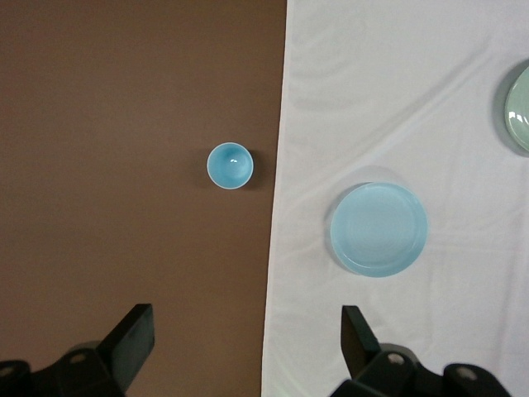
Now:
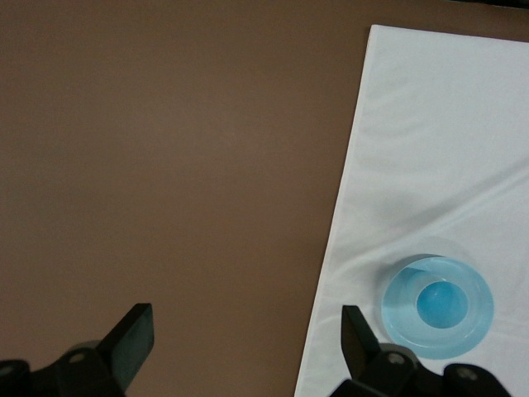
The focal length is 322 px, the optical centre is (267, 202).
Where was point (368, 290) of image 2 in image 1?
[317, 224]
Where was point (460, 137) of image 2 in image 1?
[380, 72]
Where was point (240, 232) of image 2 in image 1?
[192, 186]
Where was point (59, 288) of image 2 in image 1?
[19, 267]
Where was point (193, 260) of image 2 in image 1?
[151, 219]
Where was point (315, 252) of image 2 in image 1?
[264, 195]
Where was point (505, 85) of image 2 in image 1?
[412, 20]
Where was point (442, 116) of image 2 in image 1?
[362, 54]
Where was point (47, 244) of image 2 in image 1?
out of view
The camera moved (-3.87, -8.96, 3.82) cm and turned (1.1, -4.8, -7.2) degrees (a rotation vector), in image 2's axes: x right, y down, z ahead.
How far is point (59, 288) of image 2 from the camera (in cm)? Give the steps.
In image 1: (19, 267)
Lens distortion: small
With the camera's turn undone = (19, 267) rotated by (-1.1, 4.8, 7.2) degrees = (53, 241)
Parallax in y = 241 - 288 = -47 px
Pixels from centre = 241 - 202 = 39 px
Depth = (focal length * move down - pixels from centre * move ahead) / parallax = (322 * (-8.96) - 39 * 3.82) / (-47) = (-2885.12 - 148.98) / (-47) = -3034.1 / (-47) = 64.6 cm
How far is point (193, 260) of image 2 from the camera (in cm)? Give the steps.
In image 1: (151, 219)
Lens distortion: small
With the camera's turn undone = (151, 219) rotated by (-1.1, 4.8, 7.2) degrees = (179, 212)
Parallax in y = 212 - 260 = -48 px
Pixels from centre = 212 - 202 = 10 px
Depth = (focal length * move down - pixels from centre * move ahead) / parallax = (322 * (-8.96) - 10 * 3.82) / (-48) = (-2885.12 - 38.2) / (-48) = -2923.32 / (-48) = 60.9 cm
